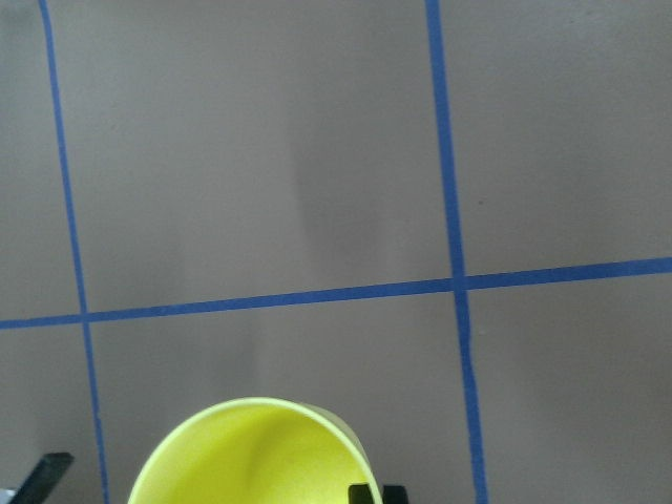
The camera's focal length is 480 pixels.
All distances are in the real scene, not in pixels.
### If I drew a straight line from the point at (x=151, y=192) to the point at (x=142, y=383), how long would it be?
Somewhere around 18.8 cm.

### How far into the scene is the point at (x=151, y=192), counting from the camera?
46.4 cm.

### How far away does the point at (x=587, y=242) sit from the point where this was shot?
Roughly 32.8 cm.

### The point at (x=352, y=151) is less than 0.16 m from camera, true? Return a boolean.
False

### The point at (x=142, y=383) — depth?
It's 47.7 cm away.

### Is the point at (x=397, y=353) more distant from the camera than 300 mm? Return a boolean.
True

